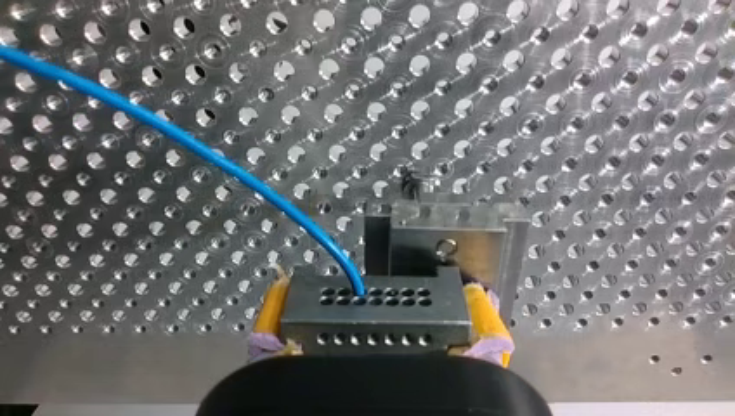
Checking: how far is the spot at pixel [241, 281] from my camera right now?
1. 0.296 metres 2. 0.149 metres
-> 1
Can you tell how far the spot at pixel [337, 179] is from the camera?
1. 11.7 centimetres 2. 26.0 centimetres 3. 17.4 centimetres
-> 2
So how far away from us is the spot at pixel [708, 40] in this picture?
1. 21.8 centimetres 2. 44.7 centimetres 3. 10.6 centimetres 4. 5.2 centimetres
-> 1
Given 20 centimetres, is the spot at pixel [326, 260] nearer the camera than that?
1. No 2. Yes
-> 1
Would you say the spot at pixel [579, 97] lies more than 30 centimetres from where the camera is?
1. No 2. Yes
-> 1
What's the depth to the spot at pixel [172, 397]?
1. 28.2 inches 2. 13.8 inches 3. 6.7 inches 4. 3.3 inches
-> 2
